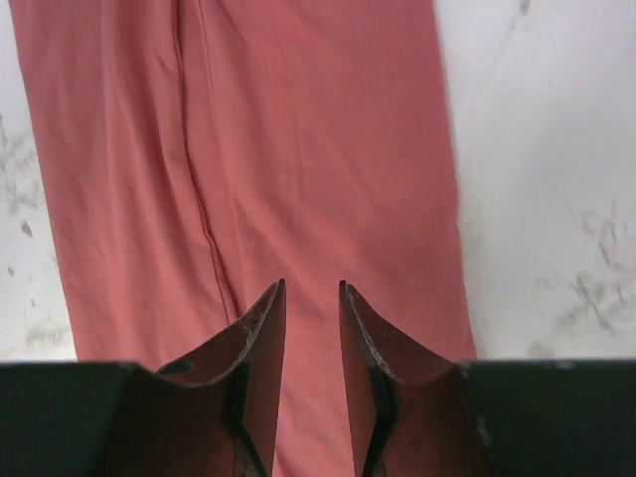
<question>Using depth, how far is the spot at pixel (168, 108) from the spot at pixel (450, 181)?
[A] 8.5 cm
[B] 16.2 cm</question>
<answer>B</answer>
<question>what's the real distance the spot at pixel (413, 327) to the spot at pixel (371, 205)
[A] 12.8 cm
[B] 6.9 cm</question>
<answer>B</answer>
<question>What's the camera's distance to the spot at pixel (228, 61)?
[A] 21.1 cm
[B] 36.1 cm
[C] 61.6 cm
[D] 12.4 cm</question>
<answer>A</answer>
<question>What's the depth of the spot at pixel (450, 181) in this frame?
[A] 13.2 cm
[B] 19.7 cm</question>
<answer>B</answer>
<question>At what distance from the camera does the spot at pixel (271, 176) appear?
[A] 40.3 cm
[B] 21.3 cm
[C] 5.9 cm
[D] 11.3 cm</question>
<answer>B</answer>
<question>Give the depth of the spot at pixel (413, 327) relative to the camera.
[A] 66.2 cm
[B] 37.1 cm
[C] 20.8 cm</question>
<answer>C</answer>
<question>What depth would a depth sensor at the camera report for the spot at pixel (168, 108)?
[A] 12.1 cm
[B] 22.2 cm</question>
<answer>B</answer>
<question>Camera distance of the spot at pixel (310, 405)?
[A] 22.7 cm
[B] 42.4 cm</question>
<answer>A</answer>
